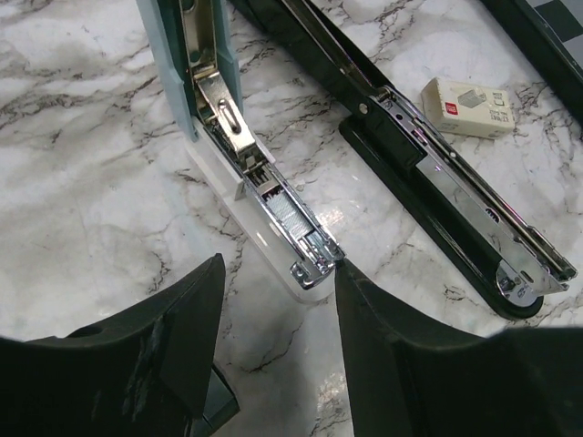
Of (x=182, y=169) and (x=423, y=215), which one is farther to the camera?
(x=423, y=215)

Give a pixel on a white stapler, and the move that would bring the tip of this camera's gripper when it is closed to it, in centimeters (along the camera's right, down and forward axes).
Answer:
(244,225), offset (-1.7, -1.8, 2.4)

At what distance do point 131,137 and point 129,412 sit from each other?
14.5cm

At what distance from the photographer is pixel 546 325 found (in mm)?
204

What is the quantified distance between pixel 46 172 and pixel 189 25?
0.312 feet

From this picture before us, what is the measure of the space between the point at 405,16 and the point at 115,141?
22.2cm

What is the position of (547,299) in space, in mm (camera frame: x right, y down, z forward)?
(151, 46, 210)

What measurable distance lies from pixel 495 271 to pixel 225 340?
145mm

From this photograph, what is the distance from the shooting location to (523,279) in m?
0.185

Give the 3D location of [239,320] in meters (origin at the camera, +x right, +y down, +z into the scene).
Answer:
(-0.025, 0.044, 0.161)

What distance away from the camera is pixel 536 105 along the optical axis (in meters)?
0.267

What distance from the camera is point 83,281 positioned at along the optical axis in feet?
0.492

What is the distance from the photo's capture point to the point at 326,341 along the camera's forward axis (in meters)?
0.168

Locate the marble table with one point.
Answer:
(83, 191)

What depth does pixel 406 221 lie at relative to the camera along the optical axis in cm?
20.2

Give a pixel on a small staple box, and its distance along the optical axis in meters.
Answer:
[466,106], 0.222 meters

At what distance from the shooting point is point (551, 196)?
0.239 metres

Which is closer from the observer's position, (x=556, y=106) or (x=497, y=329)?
(x=497, y=329)

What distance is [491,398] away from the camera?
0.122 ft

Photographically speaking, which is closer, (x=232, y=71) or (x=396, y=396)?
(x=396, y=396)
